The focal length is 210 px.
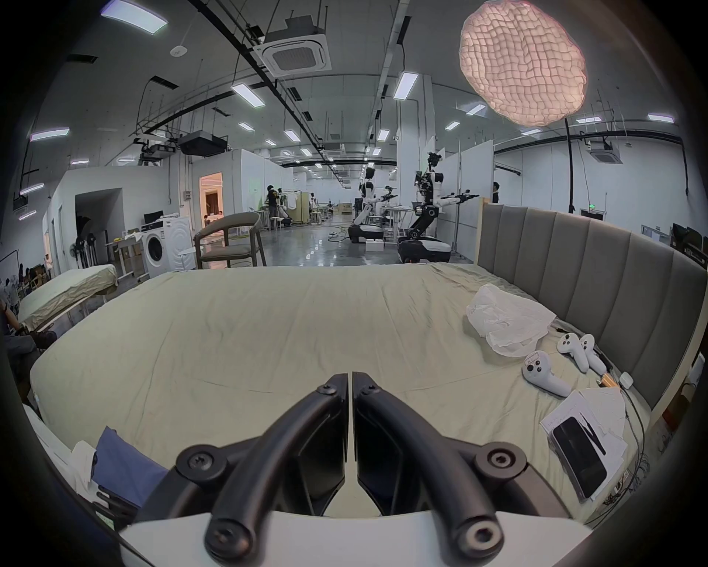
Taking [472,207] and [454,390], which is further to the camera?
[472,207]

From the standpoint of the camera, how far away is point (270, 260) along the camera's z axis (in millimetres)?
3298

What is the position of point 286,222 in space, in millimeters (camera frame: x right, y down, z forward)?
(-2357, -2133, 6868)

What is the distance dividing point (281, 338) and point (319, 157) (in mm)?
8508

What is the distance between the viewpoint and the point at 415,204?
135.42 inches

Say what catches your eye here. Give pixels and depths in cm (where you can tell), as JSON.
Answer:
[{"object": "grey headboard", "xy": [574, 269]}, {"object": "white plastic bag", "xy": [505, 322], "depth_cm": 41.6}, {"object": "shirt", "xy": [122, 468]}]

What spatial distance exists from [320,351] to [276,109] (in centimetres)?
798.5

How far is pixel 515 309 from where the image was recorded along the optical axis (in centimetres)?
45.6

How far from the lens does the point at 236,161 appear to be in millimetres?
5632

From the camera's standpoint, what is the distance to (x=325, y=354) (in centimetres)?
42.8

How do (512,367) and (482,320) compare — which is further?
(482,320)

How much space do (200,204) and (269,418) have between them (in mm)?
8522

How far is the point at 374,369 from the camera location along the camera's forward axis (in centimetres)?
38.8

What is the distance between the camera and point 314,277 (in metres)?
0.883

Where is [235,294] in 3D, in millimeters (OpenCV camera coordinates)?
(-448, 37, 709)

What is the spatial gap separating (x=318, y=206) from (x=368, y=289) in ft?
23.476

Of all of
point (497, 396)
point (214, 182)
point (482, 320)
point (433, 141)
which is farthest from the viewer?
point (214, 182)

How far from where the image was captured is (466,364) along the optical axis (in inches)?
15.16
